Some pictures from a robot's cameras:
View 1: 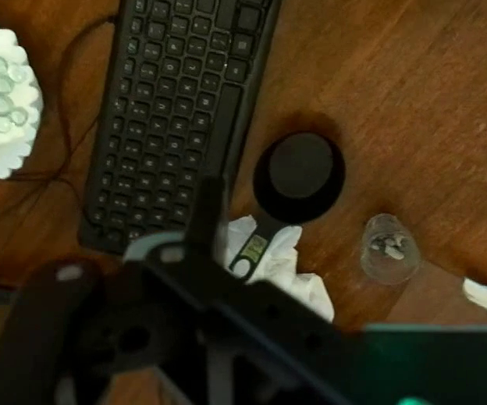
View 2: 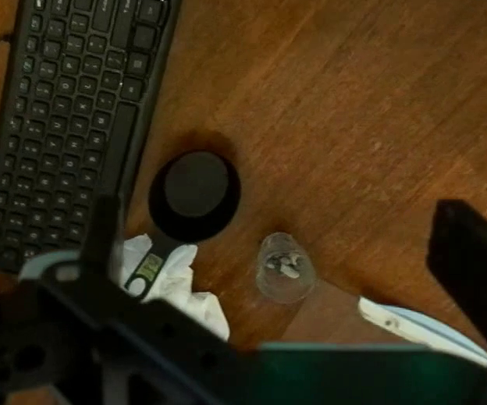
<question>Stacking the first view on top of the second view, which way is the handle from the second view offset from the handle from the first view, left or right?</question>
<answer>Left.</answer>
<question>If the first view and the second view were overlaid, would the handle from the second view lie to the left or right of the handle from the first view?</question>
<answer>Left.</answer>
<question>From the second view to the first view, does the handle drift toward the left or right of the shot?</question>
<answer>Right.</answer>
